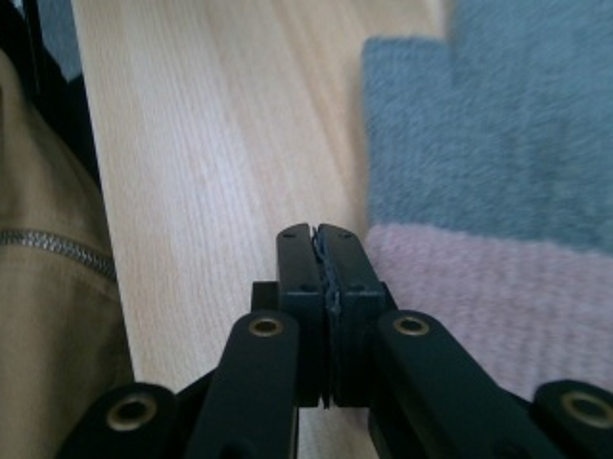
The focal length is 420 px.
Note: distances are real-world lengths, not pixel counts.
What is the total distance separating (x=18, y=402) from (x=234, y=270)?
97 millimetres

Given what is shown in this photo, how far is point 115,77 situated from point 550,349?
16.6 centimetres

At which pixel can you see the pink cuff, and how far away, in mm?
[535,306], 96 mm

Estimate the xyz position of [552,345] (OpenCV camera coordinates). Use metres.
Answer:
(0.053, 0.025, 0.092)

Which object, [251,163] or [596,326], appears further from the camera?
[251,163]

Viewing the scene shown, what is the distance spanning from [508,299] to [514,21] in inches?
3.19

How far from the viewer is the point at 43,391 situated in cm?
14.8

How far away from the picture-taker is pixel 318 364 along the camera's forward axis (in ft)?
0.25

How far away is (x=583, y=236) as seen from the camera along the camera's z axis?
100 millimetres

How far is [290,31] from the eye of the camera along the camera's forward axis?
15.2 cm

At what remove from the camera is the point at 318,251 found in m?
0.09

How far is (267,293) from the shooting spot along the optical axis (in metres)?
0.09

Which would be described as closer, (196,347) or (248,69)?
(196,347)

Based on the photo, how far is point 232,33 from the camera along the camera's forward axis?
0.509 ft

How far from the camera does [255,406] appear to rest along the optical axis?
52mm

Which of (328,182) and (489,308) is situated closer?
(489,308)

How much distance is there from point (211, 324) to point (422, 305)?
0.06 m

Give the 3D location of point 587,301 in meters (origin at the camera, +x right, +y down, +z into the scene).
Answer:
(0.061, 0.016, 0.095)
